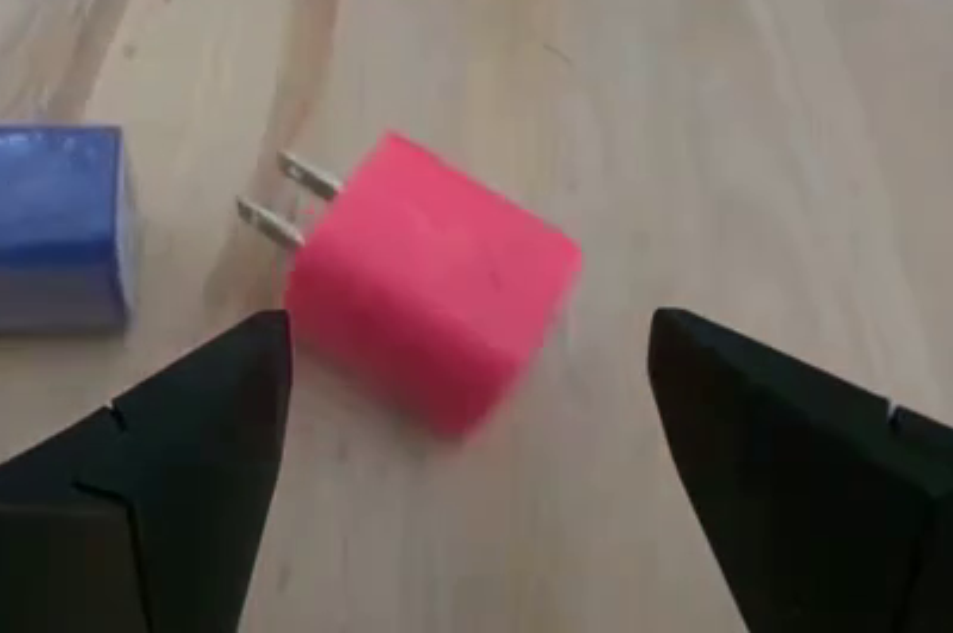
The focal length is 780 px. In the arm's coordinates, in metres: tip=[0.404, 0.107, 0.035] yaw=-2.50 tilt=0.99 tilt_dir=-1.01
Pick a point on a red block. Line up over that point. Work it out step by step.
Red block: pixel (434, 312)
Spot straight below the gripper: (450, 372)
Error right in the picture ≈ -0.003 m
Error up in the picture ≈ 0.007 m
Picture right, in the arm's axes = (cos(yaw), sin(yaw)) = (cos(-2.50), sin(-2.50)) = (-0.801, -0.598)
Picture up, in the arm's axes = (-sin(yaw), cos(yaw)) = (0.598, -0.801)
Move = error right · picture right + error up · picture up = -0.003 · (-0.801, -0.598) + 0.007 · (0.598, -0.801) = (0.007, -0.004) m
Goal = tip + move = (0.404, 0.107) + (0.007, -0.004) = (0.411, 0.103) m
Distance to move = √(0.007² + (-0.004)²) = 0.008 m
Lined up to begin with (within 0.02 m)? 0.008 < 0.02, so yes
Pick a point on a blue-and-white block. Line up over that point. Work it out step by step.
Blue-and-white block: pixel (5, 229)
Spot straight below the gripper: (450, 372)
Error right in the picture ≈ -0.068 m
Error up in the picture ≈ 0.016 m
Picture right, in the arm's axes = (cos(yaw), sin(yaw)) = (cos(-2.50), sin(-2.50)) = (-0.801, -0.598)
Picture up, in the arm's axes = (-sin(yaw), cos(yaw)) = (0.598, -0.801)
Move = error right · picture right + error up · picture up = -0.068 · (-0.801, -0.598) + 0.016 · (0.598, -0.801) = (0.064, 0.028) m
Goal = tip + move = (0.404, 0.107) + (0.064, 0.028) = (0.468, 0.135) m
Distance to move = √(0.064² + 0.028²) = 0.070 m
Lined up to begin with (within 0.02 m)? 0.070 ≥ 0.02, so no
